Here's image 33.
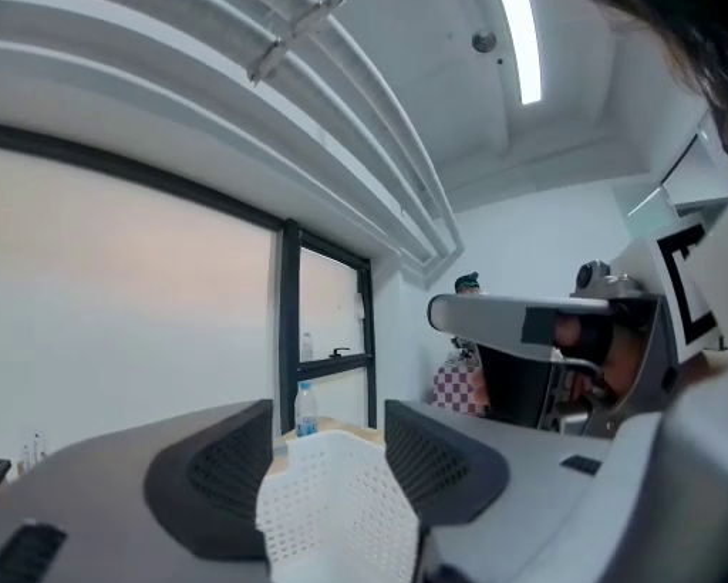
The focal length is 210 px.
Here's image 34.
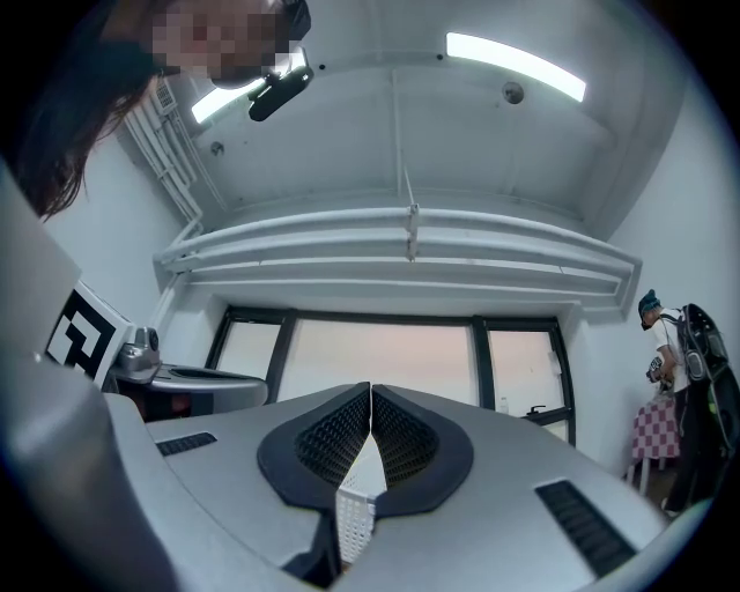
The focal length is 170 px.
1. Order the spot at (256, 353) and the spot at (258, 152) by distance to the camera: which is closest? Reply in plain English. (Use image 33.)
It looks like the spot at (258, 152) is nearer.
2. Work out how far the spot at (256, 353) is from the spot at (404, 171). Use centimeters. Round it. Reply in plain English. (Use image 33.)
Around 251 cm.
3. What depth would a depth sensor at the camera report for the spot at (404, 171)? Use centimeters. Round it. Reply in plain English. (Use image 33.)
I'd say 242 cm.
